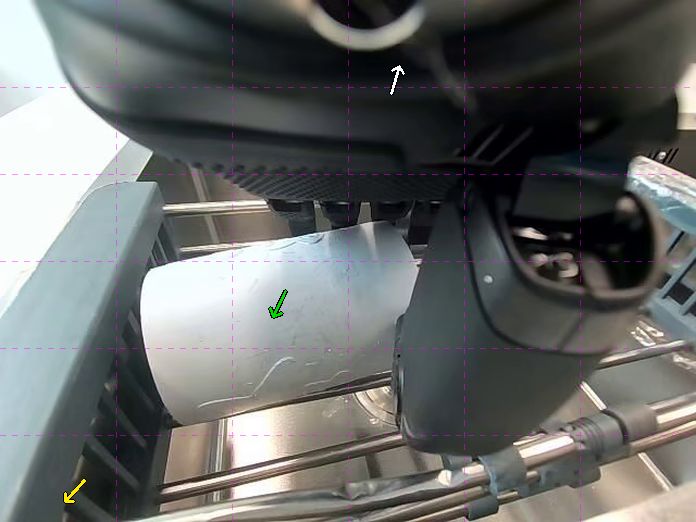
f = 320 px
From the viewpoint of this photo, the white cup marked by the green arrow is 0.104 m away.
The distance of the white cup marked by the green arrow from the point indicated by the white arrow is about 0.082 m.
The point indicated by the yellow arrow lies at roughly 0.099 m from the camera.
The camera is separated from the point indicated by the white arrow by 0.041 m.
